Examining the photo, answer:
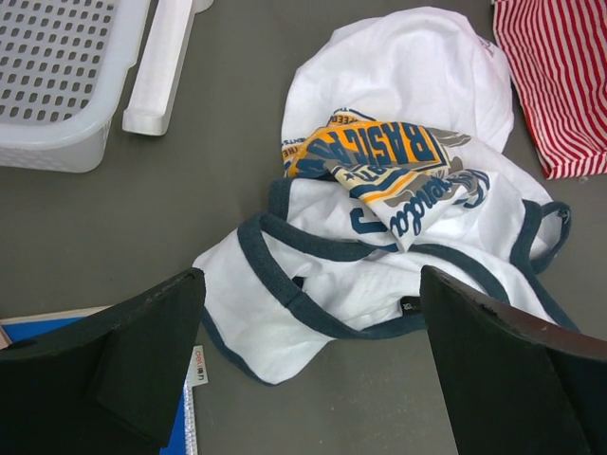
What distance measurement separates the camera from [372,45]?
33.0 cm

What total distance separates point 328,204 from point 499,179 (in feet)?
0.501

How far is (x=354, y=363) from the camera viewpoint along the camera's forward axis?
28.4 cm

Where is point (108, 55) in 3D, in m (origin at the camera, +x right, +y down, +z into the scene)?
(-0.115, -0.100, 0.211)

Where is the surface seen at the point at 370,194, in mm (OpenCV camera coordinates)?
(39, -21, 235)

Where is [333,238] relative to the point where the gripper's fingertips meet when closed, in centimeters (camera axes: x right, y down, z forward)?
(1.6, -1.2, 10.6)

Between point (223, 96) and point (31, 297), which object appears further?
point (223, 96)

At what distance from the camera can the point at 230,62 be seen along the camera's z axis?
1.170 ft

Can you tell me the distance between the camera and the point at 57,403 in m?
0.065

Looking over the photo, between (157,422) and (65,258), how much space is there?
209 mm

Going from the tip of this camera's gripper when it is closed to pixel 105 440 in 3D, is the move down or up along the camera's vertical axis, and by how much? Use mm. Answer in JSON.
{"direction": "down", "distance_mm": 28}

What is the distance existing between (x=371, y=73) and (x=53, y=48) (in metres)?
0.278

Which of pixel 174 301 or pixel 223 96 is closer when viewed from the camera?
pixel 174 301

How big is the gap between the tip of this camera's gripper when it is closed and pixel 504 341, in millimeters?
80

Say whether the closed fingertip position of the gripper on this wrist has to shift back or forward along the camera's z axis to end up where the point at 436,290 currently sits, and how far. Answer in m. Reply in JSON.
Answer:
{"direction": "back", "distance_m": 0.020}

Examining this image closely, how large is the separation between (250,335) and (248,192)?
4.93 inches

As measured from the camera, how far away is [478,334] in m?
0.096

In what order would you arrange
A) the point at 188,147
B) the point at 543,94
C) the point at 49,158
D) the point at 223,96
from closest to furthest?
the point at 49,158 → the point at 188,147 → the point at 223,96 → the point at 543,94

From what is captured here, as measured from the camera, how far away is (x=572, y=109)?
43.2cm

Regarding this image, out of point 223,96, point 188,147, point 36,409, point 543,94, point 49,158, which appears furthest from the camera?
point 543,94

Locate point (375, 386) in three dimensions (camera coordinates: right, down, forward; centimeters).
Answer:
(5.1, 12.1, 28.1)

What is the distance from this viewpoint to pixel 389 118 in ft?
1.094

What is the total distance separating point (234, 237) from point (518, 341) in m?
0.192

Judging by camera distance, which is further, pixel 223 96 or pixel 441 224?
pixel 223 96

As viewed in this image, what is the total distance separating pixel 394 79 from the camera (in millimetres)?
335

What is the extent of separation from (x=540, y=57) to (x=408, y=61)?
0.245m

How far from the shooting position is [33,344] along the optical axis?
7.4cm
